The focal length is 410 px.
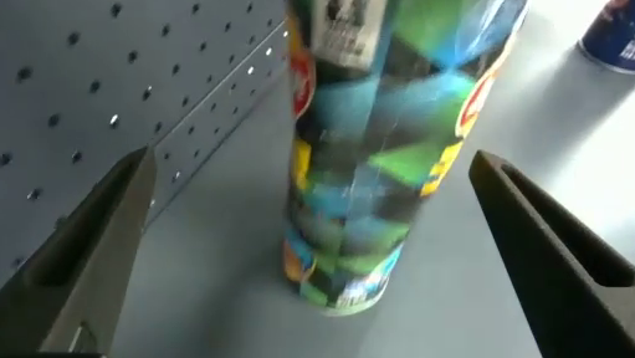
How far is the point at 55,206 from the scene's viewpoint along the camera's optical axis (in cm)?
19.1

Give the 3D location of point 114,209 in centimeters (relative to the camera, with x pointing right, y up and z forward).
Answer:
(-4.8, -0.7, 9.3)

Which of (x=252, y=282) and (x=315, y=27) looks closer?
(x=315, y=27)

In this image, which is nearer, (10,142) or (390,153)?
(390,153)

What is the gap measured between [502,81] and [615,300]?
0.331m

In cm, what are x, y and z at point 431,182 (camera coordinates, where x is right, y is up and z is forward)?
(4.0, -0.1, 14.7)

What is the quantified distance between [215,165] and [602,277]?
0.253 metres

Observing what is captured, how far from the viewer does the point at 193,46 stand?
0.241m

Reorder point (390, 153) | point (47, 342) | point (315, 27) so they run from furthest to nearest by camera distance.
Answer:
1. point (390, 153)
2. point (315, 27)
3. point (47, 342)

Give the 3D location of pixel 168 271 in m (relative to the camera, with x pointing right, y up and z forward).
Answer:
(-0.094, -0.058, 0.248)

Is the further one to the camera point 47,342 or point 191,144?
point 191,144

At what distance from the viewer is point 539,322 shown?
97 millimetres

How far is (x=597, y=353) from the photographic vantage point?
7.9 centimetres

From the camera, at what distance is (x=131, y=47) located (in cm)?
19.8

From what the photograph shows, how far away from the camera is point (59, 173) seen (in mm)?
186

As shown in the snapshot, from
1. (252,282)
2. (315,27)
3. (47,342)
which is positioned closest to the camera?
(47,342)

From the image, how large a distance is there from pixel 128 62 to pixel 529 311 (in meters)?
0.199

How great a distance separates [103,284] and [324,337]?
0.164 m

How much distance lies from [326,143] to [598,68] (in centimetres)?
36.9

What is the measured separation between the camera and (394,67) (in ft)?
0.336

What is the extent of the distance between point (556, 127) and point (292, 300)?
0.251m

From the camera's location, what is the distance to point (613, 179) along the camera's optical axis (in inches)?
12.00

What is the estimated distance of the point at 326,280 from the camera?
200mm
